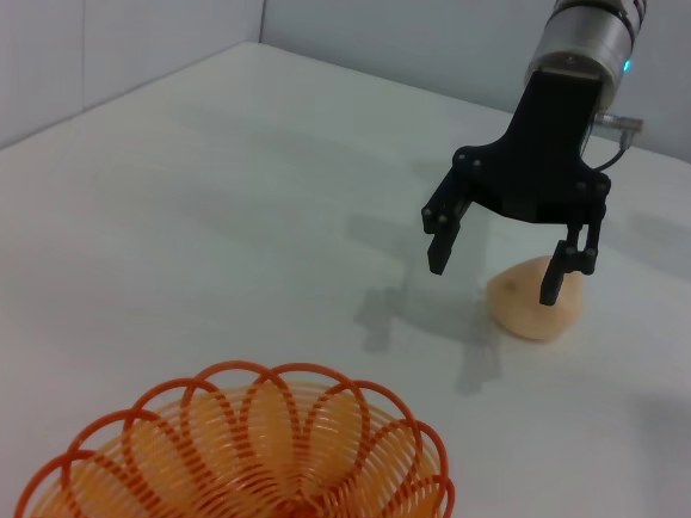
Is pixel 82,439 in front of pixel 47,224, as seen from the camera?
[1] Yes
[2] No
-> 1
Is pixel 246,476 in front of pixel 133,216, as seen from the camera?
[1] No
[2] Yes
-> 2
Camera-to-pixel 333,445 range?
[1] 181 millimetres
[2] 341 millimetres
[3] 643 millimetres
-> 2
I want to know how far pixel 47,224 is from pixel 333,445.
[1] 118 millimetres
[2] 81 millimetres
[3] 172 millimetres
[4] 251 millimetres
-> 4
